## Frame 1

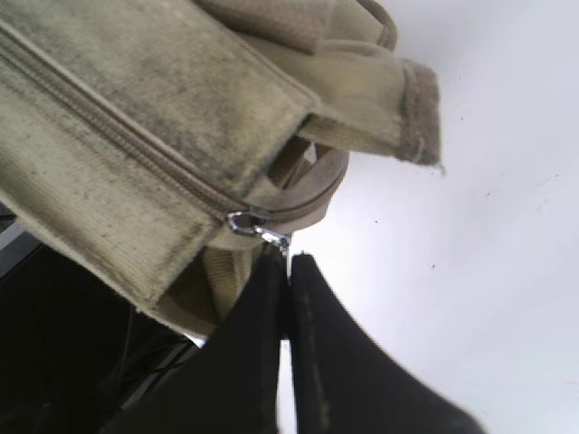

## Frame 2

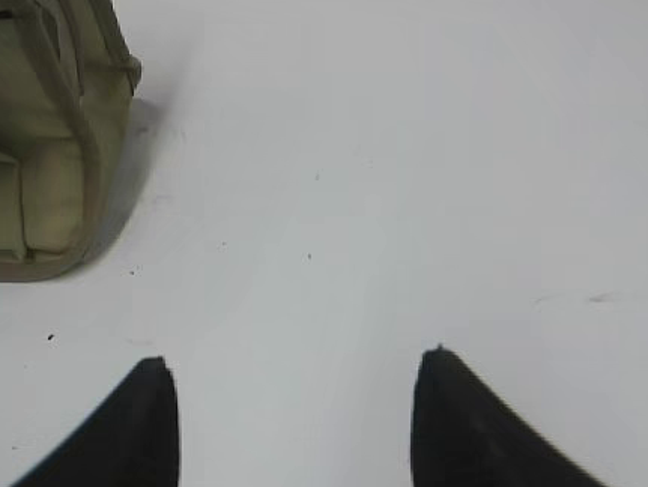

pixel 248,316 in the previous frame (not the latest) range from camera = 8.7 cm
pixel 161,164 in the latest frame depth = 45.1 cm
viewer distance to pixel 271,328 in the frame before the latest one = 8.5 cm
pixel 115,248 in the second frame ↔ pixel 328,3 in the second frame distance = 25.2 cm
